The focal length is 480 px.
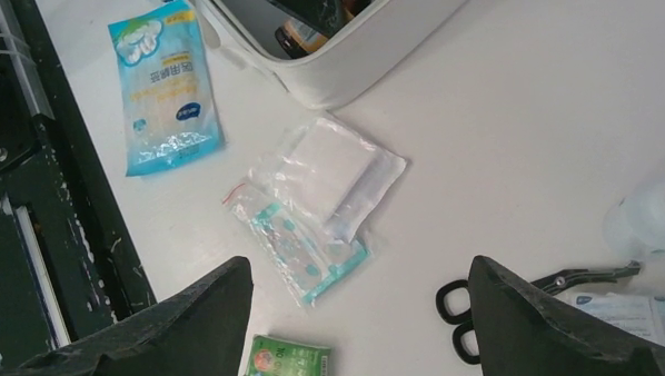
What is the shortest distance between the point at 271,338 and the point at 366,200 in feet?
0.428

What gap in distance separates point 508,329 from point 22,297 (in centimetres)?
48.5

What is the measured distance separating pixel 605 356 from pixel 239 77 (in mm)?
435

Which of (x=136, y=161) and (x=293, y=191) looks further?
(x=136, y=161)

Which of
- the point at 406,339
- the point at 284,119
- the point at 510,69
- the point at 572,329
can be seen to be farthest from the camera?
the point at 284,119

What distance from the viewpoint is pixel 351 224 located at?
382mm

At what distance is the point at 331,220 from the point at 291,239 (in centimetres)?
3.9

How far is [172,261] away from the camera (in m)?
0.430

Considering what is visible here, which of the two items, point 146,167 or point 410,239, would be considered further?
point 146,167

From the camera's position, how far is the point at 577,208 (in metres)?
0.348

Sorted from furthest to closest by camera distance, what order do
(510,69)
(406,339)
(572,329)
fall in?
(510,69) > (406,339) > (572,329)

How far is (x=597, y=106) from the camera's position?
36.5 cm

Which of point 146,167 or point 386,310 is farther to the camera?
point 146,167

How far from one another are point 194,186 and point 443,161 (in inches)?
8.85

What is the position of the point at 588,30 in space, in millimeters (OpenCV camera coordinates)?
(211, -130, 384)

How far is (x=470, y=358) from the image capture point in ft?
1.106

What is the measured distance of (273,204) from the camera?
16.30 inches

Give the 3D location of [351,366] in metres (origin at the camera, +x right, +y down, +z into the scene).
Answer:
(0.015, 0.138, 0.362)

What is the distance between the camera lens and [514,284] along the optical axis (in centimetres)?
11.2

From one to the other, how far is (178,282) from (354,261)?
15.9cm

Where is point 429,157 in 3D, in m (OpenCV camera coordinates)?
(0.081, -0.025, 0.391)

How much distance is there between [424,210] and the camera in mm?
381

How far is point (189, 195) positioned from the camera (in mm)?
445
